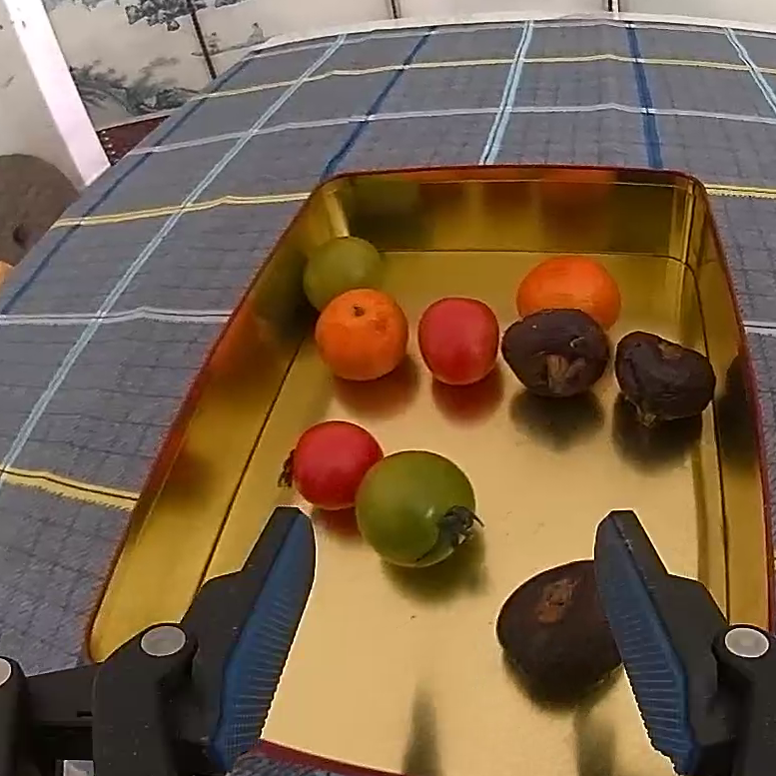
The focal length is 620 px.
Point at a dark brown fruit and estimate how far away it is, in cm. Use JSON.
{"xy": [556, 354], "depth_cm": 21.2}
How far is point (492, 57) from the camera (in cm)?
50.3
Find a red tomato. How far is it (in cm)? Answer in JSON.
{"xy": [456, 336], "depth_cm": 22.9}
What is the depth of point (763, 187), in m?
0.316
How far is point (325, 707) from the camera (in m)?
0.166
